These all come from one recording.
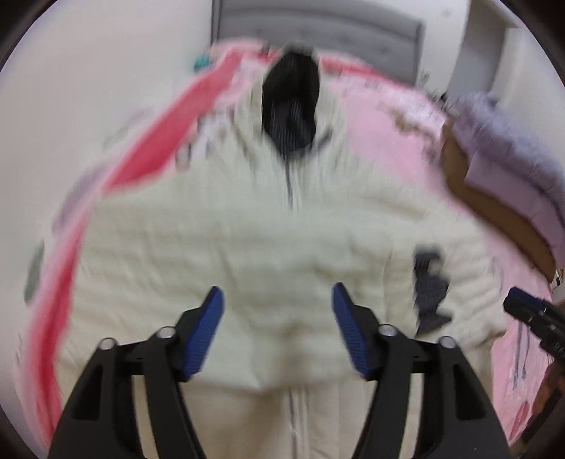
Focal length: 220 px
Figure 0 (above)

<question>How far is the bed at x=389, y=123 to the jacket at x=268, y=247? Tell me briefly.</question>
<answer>Around 59.0 cm.</answer>
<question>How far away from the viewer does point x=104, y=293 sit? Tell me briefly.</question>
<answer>15.6 cm or so.</answer>
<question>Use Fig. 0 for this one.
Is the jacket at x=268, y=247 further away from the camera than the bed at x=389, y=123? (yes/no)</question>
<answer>no</answer>
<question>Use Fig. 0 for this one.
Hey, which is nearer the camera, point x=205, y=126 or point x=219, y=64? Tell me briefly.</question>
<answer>Closer: point x=205, y=126</answer>
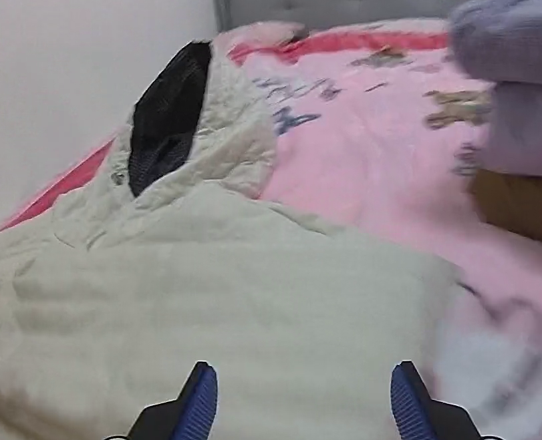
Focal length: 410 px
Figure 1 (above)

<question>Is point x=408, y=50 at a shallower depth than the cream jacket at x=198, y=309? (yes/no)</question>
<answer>no</answer>
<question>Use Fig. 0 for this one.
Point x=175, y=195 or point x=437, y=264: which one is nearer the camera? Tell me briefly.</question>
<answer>Point x=437, y=264 is closest.</answer>
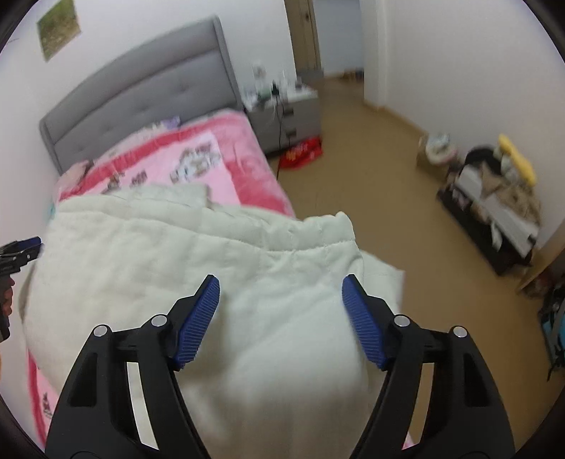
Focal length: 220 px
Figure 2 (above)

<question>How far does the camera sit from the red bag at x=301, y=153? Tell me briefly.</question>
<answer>It's 143.4 cm away.</answer>
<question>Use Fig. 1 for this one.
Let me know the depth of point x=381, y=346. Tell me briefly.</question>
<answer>That's 20.0 cm.</answer>
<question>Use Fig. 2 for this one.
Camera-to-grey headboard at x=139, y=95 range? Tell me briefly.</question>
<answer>It's 98.0 cm away.</answer>
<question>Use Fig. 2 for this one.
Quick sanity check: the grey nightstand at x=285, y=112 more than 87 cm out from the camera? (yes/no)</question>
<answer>yes</answer>
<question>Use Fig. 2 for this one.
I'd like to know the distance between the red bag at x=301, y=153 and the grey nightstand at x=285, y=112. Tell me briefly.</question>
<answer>The distance is about 30.7 cm.</answer>
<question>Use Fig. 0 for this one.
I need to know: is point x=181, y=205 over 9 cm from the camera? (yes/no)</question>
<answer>yes</answer>
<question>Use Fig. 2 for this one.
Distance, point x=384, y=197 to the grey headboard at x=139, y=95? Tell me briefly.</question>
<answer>Somewhere around 167.6 cm.</answer>
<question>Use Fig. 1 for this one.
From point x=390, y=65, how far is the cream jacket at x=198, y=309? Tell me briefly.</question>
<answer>The distance is about 95.0 cm.</answer>
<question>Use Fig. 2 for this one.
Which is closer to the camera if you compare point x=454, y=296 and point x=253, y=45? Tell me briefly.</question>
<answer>Point x=454, y=296 is nearer.</answer>
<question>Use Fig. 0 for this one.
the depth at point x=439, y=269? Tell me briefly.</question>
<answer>About 19.2 cm from the camera.</answer>
